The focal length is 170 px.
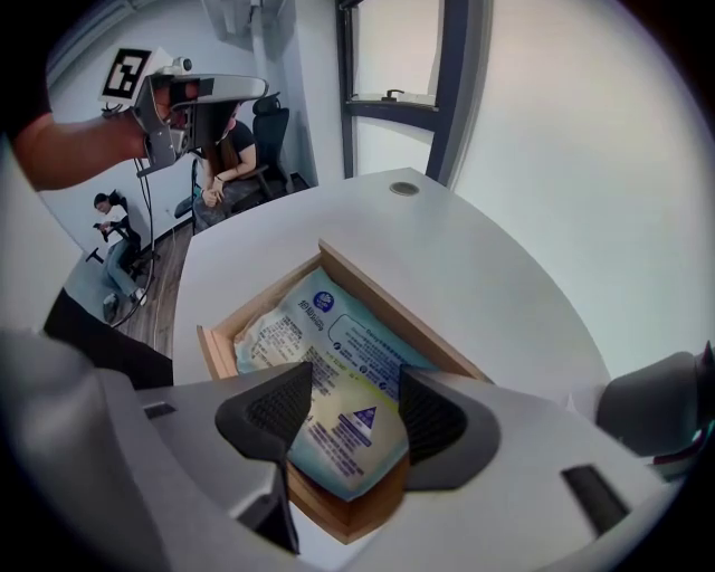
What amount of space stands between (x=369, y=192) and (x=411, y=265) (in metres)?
0.203

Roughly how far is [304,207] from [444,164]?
0.607 m

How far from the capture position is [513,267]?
218mm

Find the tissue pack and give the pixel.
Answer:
(335, 358)

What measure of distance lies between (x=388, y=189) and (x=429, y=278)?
0.777 feet

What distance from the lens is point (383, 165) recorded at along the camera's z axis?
3.185 ft

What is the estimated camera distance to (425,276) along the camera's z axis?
0.216m

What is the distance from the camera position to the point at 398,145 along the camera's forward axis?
0.768m

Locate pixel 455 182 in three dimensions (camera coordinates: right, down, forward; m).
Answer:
(0.432, -0.443, 0.607)

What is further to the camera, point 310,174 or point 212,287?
point 310,174

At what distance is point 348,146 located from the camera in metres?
1.129

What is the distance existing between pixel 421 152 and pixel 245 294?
3.016ft

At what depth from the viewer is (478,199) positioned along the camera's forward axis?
54.6 cm

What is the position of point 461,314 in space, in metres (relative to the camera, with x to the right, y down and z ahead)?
(0.129, 0.036, 0.184)

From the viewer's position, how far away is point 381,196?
1.052 feet

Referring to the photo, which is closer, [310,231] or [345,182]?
[310,231]

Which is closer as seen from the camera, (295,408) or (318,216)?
(295,408)

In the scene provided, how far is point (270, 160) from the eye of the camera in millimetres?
1030
